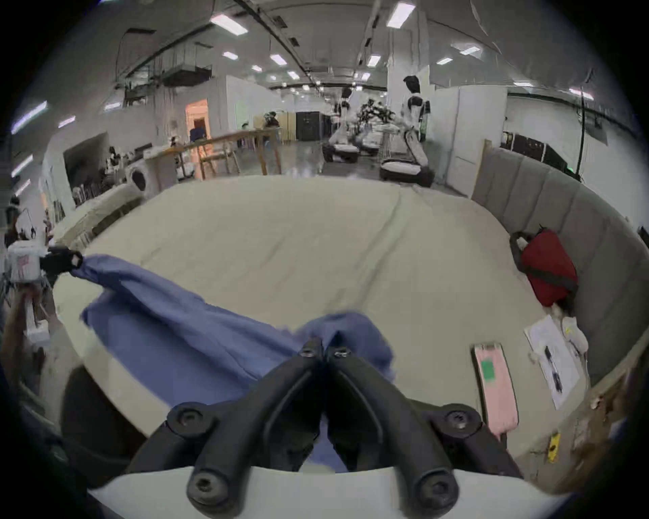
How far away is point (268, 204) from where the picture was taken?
0.65 m

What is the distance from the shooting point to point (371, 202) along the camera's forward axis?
686 mm

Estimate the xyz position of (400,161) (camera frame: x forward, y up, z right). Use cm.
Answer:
(212.8, 125.7, 97.4)

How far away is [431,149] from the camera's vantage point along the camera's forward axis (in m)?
2.79

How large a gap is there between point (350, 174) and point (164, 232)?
2728mm

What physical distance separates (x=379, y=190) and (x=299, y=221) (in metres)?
0.46

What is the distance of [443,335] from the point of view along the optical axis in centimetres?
26.5

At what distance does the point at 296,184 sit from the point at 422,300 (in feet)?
2.46

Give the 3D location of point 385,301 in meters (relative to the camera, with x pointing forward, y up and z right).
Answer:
(0.325, -0.073, 0.109)

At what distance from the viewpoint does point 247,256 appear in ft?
1.35

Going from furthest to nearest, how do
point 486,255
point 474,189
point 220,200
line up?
point 474,189 → point 220,200 → point 486,255

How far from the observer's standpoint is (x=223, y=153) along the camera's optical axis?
2.44 meters

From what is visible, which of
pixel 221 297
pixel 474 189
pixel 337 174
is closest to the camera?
pixel 221 297

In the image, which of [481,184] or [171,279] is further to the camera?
[481,184]

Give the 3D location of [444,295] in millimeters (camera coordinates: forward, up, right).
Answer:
(331, -71, 239)

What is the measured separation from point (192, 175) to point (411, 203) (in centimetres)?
438.4

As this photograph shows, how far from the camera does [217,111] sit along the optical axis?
14.952ft

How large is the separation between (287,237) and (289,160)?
3980 millimetres

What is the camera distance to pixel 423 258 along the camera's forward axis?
42.1cm

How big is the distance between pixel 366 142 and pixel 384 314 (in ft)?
15.55

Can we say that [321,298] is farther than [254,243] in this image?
No

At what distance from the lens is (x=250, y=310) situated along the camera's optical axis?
0.30 meters
